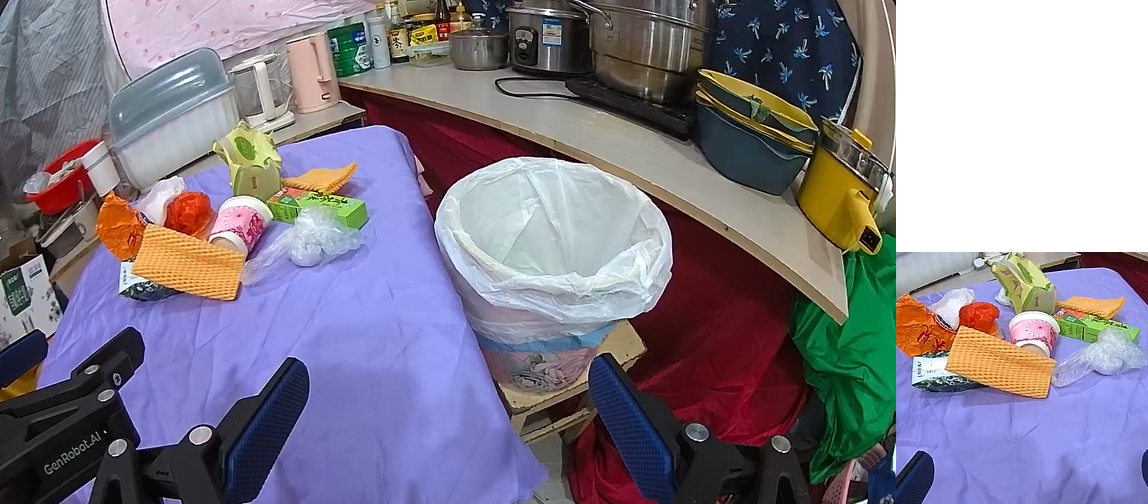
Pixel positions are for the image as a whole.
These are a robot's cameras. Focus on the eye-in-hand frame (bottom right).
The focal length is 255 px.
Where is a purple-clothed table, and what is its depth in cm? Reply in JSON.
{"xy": [1018, 458], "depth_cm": 27.5}
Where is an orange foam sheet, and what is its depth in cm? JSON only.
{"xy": [999, 366], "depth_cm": 32.6}
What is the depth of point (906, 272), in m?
0.726
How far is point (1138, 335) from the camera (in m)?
0.385
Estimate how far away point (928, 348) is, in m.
0.380
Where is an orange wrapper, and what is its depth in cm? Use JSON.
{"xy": [915, 330], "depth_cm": 36.4}
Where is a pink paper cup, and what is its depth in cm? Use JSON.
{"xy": [1033, 332], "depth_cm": 37.0}
